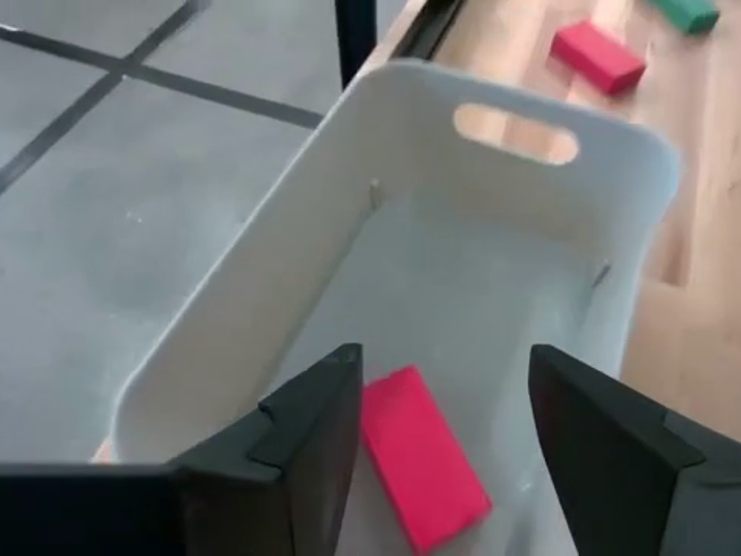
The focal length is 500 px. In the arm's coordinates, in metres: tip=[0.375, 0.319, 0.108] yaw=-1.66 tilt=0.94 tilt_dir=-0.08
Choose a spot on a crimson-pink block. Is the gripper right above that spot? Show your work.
Crimson-pink block: at (422, 457)
Spot straight below the gripper: (443, 464)
Error right in the picture ~ -0.007 m
Error up in the picture ~ 0.002 m
Picture right, in the arm's axes = (cos(yaw), sin(yaw)) = (cos(-1.66), sin(-1.66)) = (-0.089, -0.996)
Picture up, in the arm's axes = (-sin(yaw), cos(yaw)) = (0.996, -0.089)
Move = error right * picture right + error up * picture up = -0.007 * (-0.089, -0.996) + 0.002 * (0.996, -0.089) = (0.003, 0.007) m
Target = tip + move = (0.375, 0.319) + (0.003, 0.007) = (0.378, 0.326) m
Length of the move = sqrt(0.003**2 + 0.007**2) = 0.008 m
Lined up (within 0.02 m)? 0.008 < 0.02, so yes
